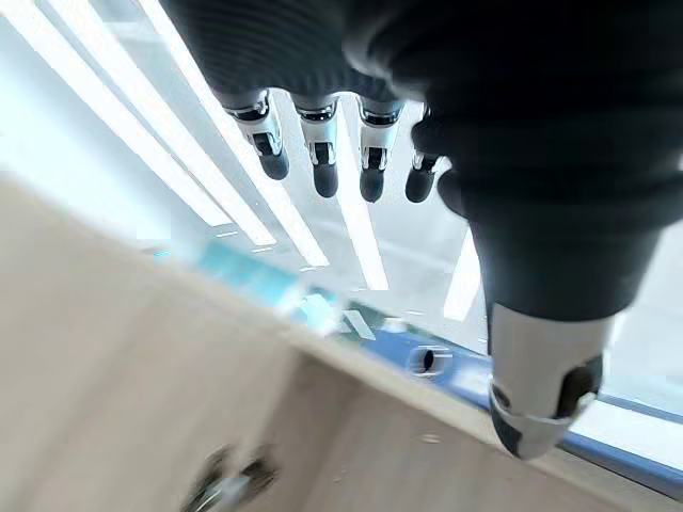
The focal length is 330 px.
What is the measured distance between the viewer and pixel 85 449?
0.551ft

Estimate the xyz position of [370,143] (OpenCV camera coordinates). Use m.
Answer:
(0.011, -0.064, 0.164)

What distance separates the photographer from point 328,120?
0.492ft

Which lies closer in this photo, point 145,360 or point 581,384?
point 581,384

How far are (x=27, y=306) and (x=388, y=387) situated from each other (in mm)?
233

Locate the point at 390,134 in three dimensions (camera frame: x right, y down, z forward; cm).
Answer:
(2.0, -6.6, 15.9)

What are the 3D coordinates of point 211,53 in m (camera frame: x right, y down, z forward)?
(-0.030, -0.048, 0.074)

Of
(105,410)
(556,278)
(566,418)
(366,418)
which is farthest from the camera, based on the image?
(366,418)

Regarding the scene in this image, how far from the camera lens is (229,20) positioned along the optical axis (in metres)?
0.067

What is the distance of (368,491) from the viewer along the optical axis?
546 millimetres

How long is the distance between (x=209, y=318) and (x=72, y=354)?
0.066m

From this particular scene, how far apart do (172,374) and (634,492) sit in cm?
28.4

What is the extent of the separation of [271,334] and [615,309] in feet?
0.703

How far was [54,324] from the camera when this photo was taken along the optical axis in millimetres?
148

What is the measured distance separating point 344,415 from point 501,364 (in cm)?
56.9

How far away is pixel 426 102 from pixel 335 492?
0.629 m

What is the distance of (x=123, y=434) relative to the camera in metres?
0.181

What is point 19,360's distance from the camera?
141 mm

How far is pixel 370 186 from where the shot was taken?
0.606ft

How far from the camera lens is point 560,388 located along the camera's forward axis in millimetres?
78

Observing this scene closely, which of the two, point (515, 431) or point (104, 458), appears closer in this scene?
point (515, 431)

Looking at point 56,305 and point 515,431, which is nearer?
point 515,431

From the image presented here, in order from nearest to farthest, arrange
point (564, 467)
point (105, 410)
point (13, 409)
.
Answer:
point (13, 409) < point (105, 410) < point (564, 467)
